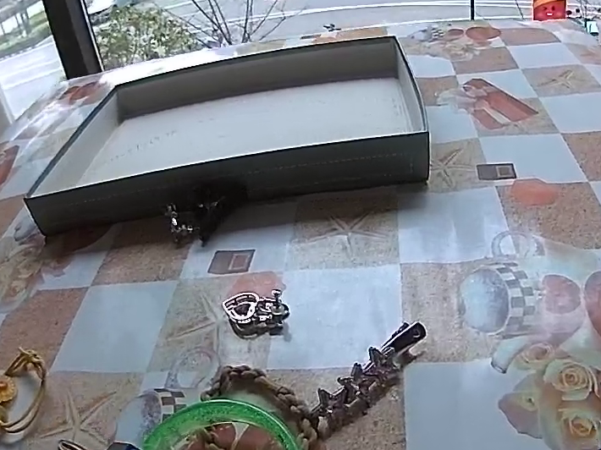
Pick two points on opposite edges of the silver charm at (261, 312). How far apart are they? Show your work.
True span ≈ 3.2 cm
Endpoints: (226, 317), (289, 309)
Apparent span = √((289 − 226)² + (317 − 309)²) = 64 px
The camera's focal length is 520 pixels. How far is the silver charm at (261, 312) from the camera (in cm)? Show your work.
Distance = focal length × true span / apparent span = 520 × 3.2 / 64 = 26.0 cm
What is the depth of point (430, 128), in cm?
38.3
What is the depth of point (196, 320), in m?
0.263
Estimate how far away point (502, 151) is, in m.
0.343
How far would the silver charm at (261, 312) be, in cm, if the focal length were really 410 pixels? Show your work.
Distance = focal length × true span / apparent span = 410 × 3.2 / 64 = 20.5 cm
